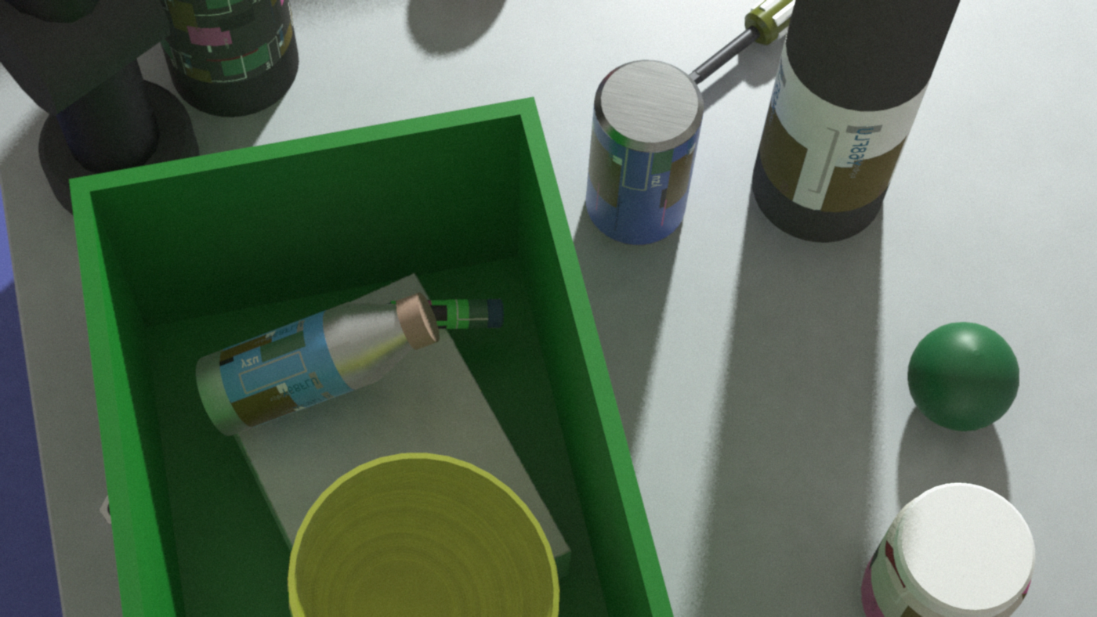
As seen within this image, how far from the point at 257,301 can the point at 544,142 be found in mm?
241

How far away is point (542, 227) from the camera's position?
0.974 metres

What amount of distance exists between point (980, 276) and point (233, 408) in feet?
1.600

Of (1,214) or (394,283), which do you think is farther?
(1,214)

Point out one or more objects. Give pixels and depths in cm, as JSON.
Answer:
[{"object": "bottle", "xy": [311, 361], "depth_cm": 96.5}, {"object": "can", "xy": [642, 150], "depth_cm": 102.6}]

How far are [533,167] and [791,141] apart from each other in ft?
0.599

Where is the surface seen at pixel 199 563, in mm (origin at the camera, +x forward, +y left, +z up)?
(1025, 206, -150)

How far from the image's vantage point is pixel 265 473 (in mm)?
1004

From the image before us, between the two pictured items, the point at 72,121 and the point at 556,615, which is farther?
the point at 72,121

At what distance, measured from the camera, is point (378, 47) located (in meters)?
1.198

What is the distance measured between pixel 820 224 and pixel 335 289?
0.313m

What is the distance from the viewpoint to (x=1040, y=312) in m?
1.117

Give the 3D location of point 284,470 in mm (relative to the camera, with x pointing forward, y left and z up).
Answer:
(1005, 152, -94)

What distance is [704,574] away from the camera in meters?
1.032

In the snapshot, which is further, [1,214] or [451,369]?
[1,214]

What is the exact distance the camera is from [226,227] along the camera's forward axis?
101.0 centimetres

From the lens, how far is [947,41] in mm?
1212

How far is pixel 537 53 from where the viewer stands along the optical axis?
1.199 m
